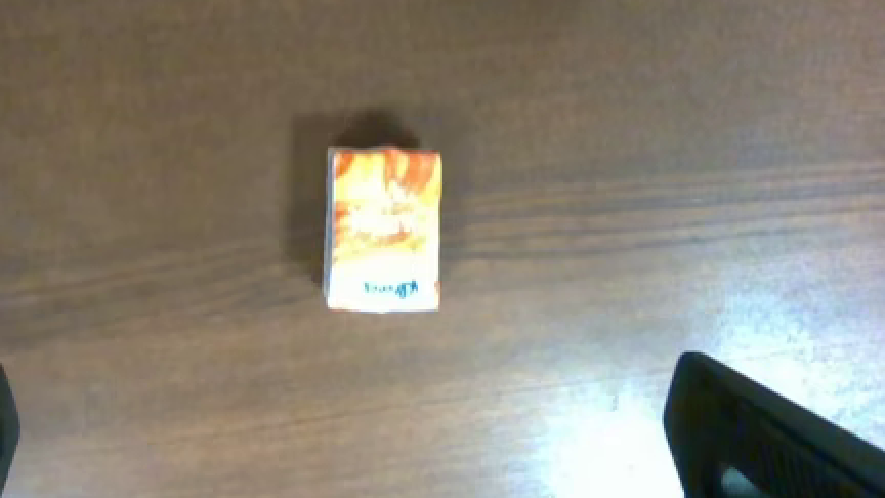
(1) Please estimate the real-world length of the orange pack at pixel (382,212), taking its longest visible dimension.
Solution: 7.5 cm.
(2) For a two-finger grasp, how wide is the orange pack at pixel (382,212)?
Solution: 5.0 cm.
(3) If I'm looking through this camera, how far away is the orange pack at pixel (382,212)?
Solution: 30.7 cm.
